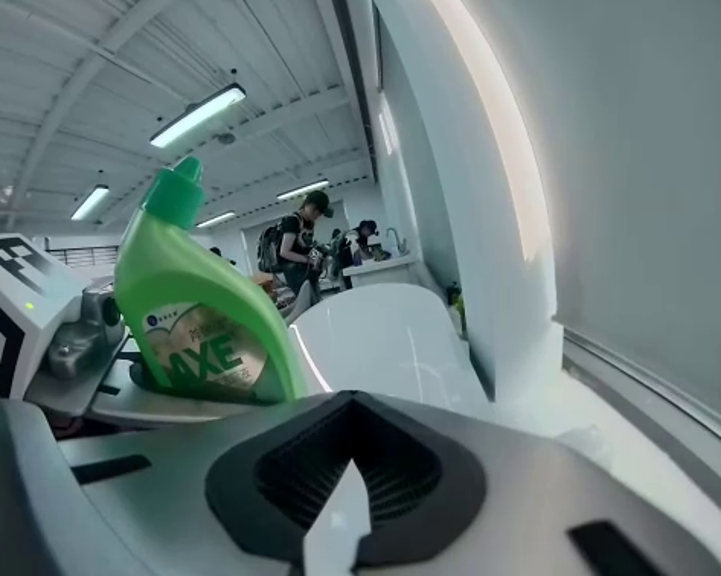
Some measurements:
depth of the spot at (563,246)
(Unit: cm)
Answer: 39.4 centimetres, roughly.
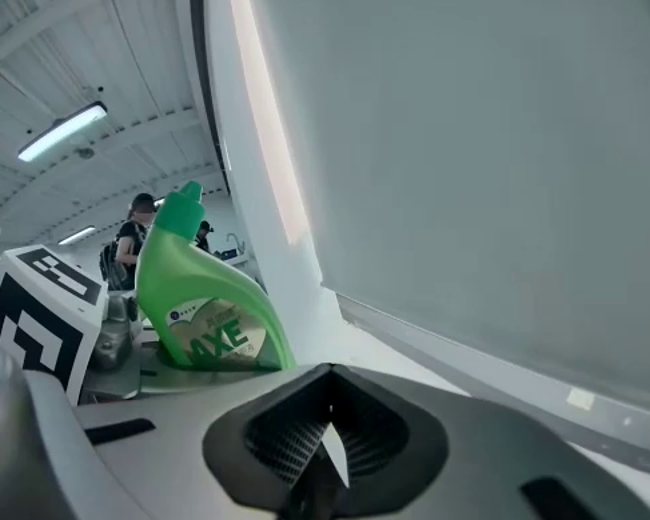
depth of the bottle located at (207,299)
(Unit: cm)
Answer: 10.6 centimetres, roughly.
